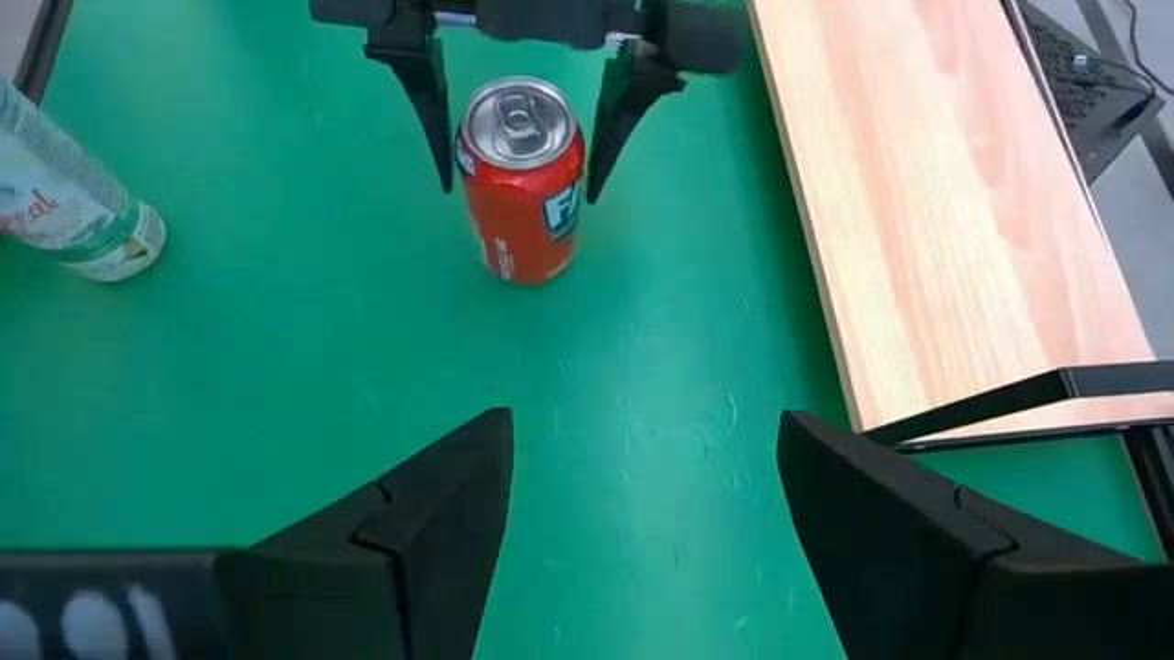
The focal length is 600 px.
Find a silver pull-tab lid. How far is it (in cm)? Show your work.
Position in the image: (518, 123)
Edge pixels: (472, 146), (564, 100)
Size in the image = sqrt((564 - 472)**2 + (146 - 100)**2) = 103 px
Actual size ~ 5.2 cm
Depth = focal length * actual size / size in the image = 600 * 5.2 / 103 = 30.3 cm
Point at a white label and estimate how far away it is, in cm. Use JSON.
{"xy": [66, 193], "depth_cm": 29.7}
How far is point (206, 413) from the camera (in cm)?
34.3
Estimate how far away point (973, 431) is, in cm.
34.4
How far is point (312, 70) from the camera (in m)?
0.433
